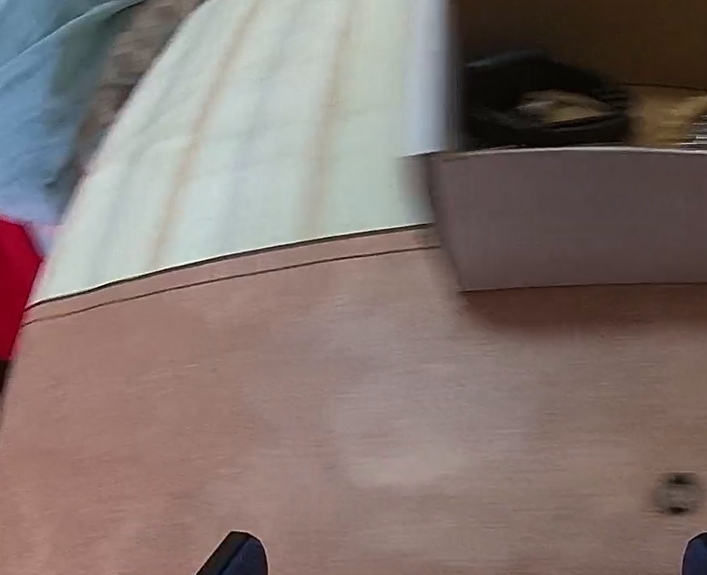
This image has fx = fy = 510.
Q1. Quick one: depth of point (555, 205)? (in cm) Roughly is fine.
A1. About 13 cm

Q2. For this image, is point (116, 493) less than 8.3 cm away from the camera? Write 1 for yes and 0 for no.
A2. 0

Q3. which of point (623, 354) and point (589, 558) does the camera see from farther away
A3. Point (623, 354)

Q4. What depth would a depth sensor at the camera report for point (526, 292)? (in cm) Roughly is fine.
A4. About 17 cm

Q5. How far apart are point (526, 292) and point (116, 493) in real space, point to point? (in cm) Roughly is fine.
A5. About 18 cm

Q6. What's the camera depth reading for point (517, 350)? (in cm) Roughly is fine.
A6. About 16 cm

